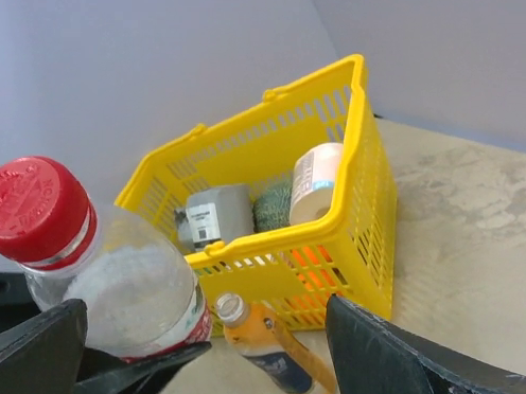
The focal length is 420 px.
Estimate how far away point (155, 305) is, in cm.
18.6
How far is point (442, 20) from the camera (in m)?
0.560
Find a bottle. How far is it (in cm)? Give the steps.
Position in the image: (255, 330)
Edge pixels: (258, 365), (291, 333)
Span in the image = √((291 − 258)² + (365 − 333)²) = 46 px
Physical span ≈ 5.2 cm
Depth = focal length × physical span / span in the image = 420 × 5.2 / 46 = 47.5 cm
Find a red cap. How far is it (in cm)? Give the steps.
Position in the image: (31, 206)
Edge pixels: (2, 254), (69, 172)
Span in the image = √((69 − 2)² + (254 − 172)²) = 106 px
Physical span ≈ 3.0 cm
Depth = focal length × physical span / span in the image = 420 × 3.0 / 106 = 11.9 cm
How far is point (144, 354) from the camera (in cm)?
21.8
